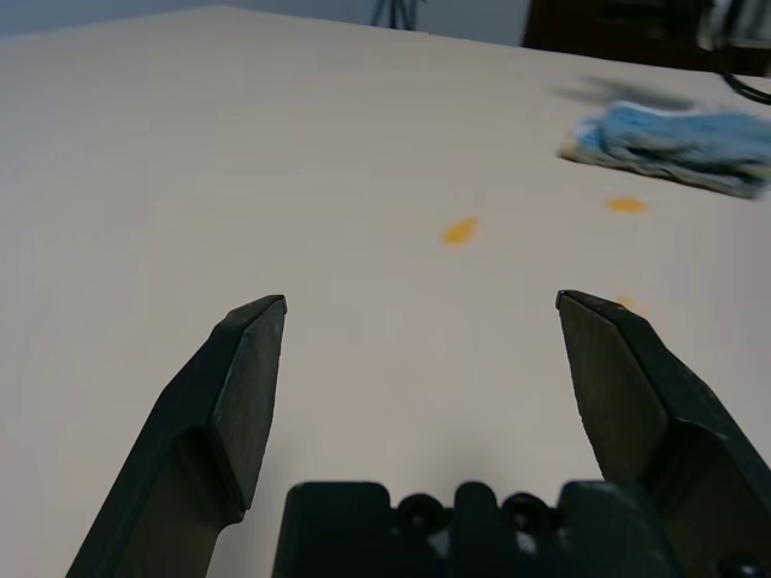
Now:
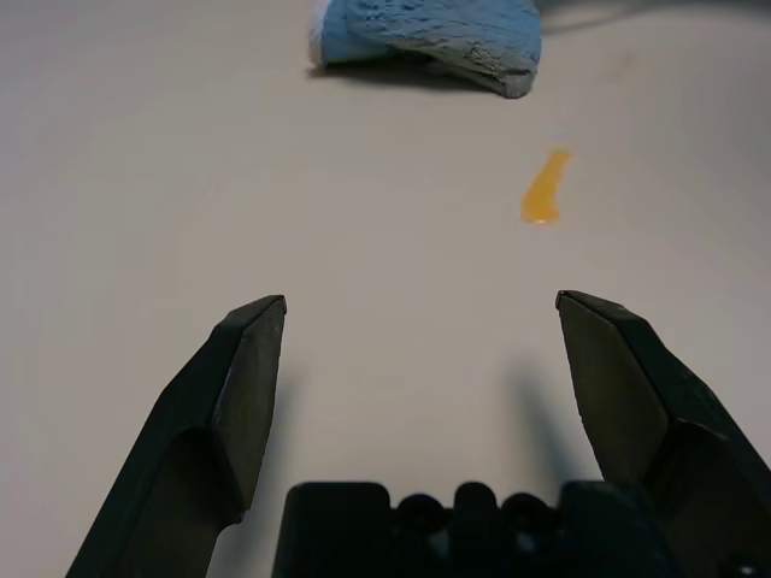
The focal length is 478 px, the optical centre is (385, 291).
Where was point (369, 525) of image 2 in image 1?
on the gripper
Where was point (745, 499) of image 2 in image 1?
on the gripper
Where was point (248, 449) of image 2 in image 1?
on the gripper
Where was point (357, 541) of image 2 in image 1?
on the gripper
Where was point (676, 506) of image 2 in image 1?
on the gripper
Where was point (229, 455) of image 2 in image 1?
on the gripper
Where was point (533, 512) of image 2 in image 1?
on the gripper
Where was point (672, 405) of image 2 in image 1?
on the gripper
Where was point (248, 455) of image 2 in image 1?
on the gripper
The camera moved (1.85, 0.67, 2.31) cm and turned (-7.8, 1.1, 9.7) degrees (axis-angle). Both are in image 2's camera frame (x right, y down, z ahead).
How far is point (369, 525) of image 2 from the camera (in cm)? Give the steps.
Same point in image 1: it moves with the camera, so can't triangulate
Depth by eye ~ 6.1 cm
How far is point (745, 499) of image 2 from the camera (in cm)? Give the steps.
Same point in image 1: it moves with the camera, so can't triangulate
Depth by eye ~ 6.7 cm
